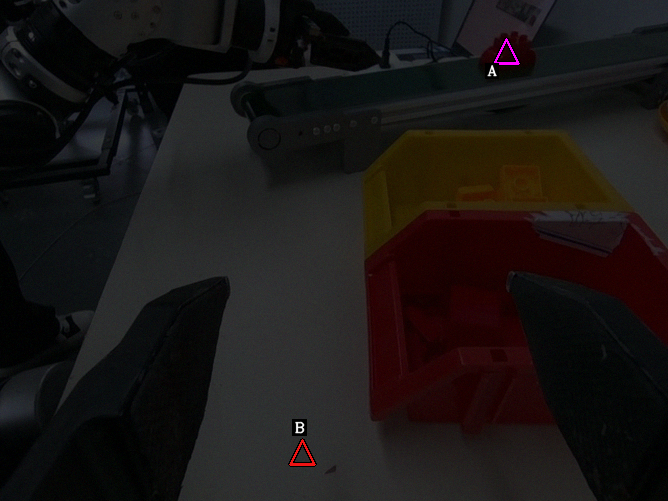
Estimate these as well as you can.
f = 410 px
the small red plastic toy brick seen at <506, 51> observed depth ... 50.6 centimeters
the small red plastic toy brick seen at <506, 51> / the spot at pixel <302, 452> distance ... 51.3 centimeters
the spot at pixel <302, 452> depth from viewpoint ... 22.6 centimeters
